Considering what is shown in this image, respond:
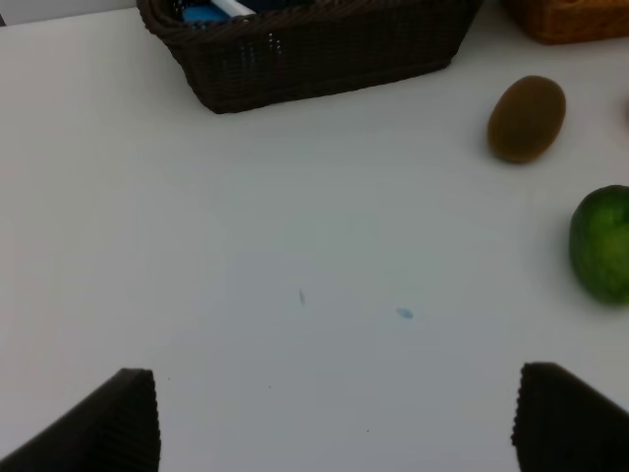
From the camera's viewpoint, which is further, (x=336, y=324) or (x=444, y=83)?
(x=444, y=83)

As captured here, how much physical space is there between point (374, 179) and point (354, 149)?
3.7cm

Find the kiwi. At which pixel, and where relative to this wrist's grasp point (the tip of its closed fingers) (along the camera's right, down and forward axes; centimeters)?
[528, 118], offset (15.8, -12.3, 34.1)

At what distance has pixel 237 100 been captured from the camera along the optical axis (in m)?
0.51

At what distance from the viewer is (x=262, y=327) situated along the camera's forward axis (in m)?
0.40

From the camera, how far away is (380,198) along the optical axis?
1.542 ft

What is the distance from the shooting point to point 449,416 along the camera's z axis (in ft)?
1.20

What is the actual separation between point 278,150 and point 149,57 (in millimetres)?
176

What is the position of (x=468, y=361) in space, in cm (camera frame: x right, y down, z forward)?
(9.6, 7.9, 38.7)

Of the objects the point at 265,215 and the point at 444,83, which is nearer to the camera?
the point at 265,215

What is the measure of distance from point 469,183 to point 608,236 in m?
0.13

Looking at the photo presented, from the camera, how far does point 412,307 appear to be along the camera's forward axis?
1.346ft

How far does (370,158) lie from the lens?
49.6cm

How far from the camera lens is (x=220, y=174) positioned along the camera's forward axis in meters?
0.48

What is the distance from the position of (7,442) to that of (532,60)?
1.761 feet

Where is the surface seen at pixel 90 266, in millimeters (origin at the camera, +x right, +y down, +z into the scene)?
(-162, 20, 424)

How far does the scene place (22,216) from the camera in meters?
0.45

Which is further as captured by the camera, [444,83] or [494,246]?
[444,83]
